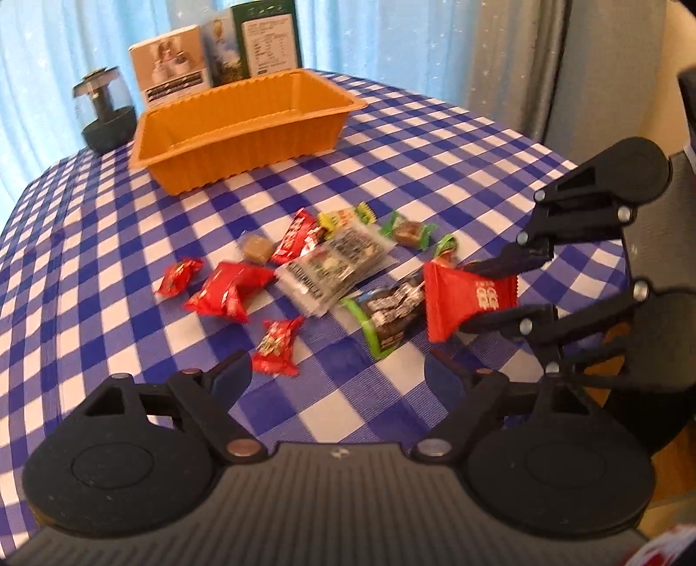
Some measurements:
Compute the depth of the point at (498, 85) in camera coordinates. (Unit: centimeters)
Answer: 98.6
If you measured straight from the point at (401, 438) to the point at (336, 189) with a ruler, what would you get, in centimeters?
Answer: 24.3
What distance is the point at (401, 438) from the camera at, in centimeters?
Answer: 16.0
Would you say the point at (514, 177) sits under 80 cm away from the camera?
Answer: yes
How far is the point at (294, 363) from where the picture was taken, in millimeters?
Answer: 195
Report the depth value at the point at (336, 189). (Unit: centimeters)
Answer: 32.2
